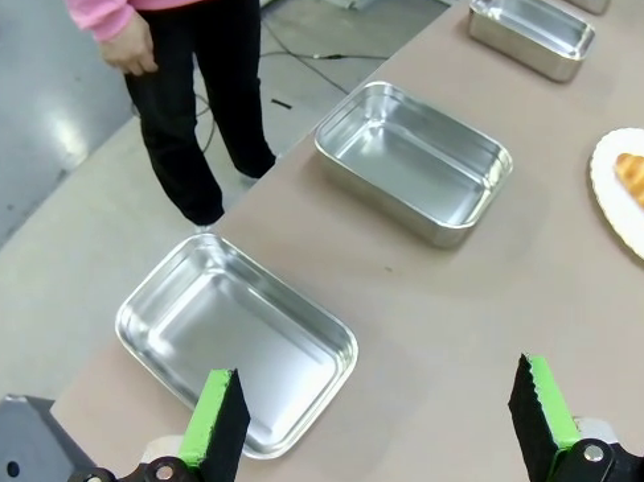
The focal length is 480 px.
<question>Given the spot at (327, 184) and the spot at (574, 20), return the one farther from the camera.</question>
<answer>The spot at (574, 20)</answer>
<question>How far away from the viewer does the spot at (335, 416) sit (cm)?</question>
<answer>39.5 centimetres</answer>
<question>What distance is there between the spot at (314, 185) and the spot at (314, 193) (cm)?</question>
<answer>1.0 centimetres</answer>
